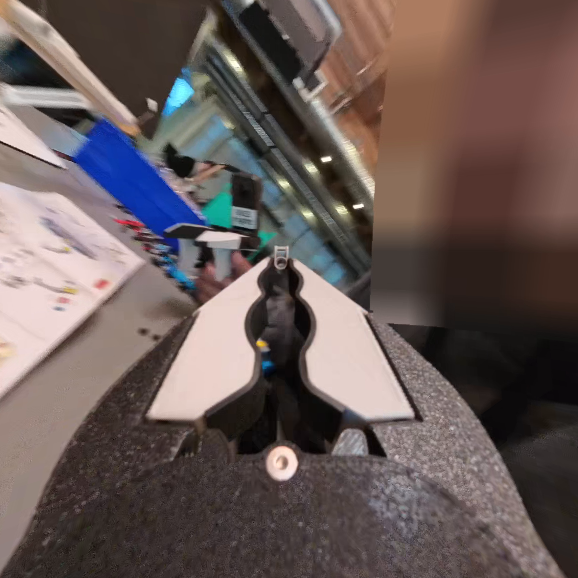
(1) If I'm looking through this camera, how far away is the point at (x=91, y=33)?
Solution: The depth of the point at (x=91, y=33) is 32.0 centimeters.
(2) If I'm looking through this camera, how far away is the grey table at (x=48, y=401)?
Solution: The depth of the grey table at (x=48, y=401) is 14.4 centimeters.
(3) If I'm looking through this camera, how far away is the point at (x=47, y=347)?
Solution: The depth of the point at (x=47, y=347) is 15.7 centimeters.
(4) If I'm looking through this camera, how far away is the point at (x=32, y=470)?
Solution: The depth of the point at (x=32, y=470) is 11.6 centimeters.
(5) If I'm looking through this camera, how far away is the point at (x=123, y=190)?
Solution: The depth of the point at (x=123, y=190) is 56.2 centimeters.
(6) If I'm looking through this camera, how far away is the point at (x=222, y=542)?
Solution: The depth of the point at (x=222, y=542) is 4.2 centimeters.
